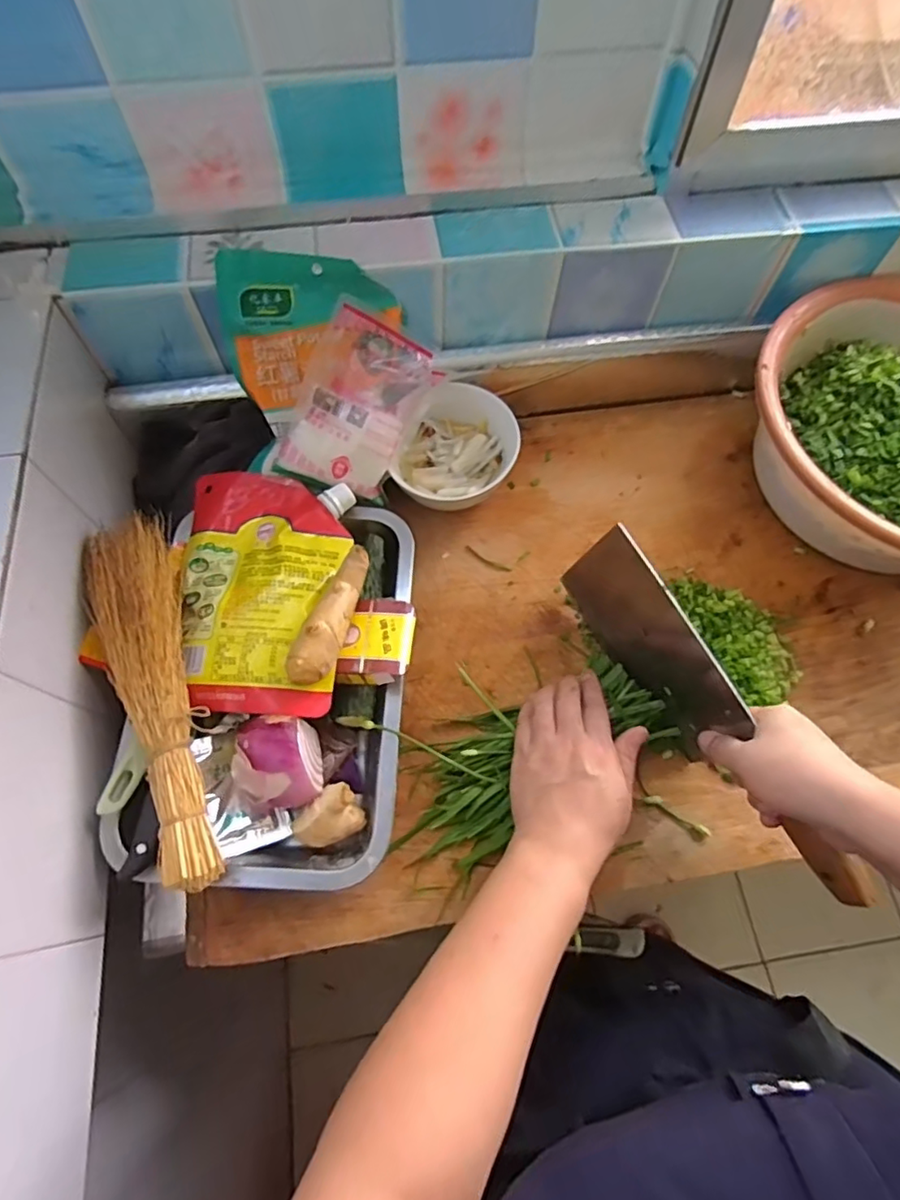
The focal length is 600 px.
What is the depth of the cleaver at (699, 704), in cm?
43.8
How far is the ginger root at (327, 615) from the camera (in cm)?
43.3
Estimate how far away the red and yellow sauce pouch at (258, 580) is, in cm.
46.4
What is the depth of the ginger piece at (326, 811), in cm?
42.5
